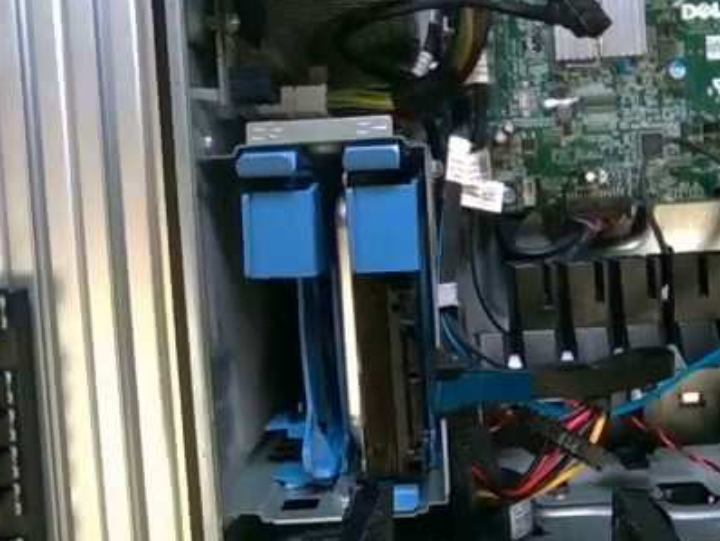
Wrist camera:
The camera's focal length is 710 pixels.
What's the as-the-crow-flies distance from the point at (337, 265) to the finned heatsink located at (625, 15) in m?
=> 0.203
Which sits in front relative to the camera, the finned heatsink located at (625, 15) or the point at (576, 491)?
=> point at (576, 491)
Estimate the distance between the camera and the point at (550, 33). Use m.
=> 0.336
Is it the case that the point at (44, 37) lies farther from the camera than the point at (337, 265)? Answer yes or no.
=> Yes.
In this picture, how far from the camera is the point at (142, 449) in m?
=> 0.403
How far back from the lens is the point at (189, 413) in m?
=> 0.214
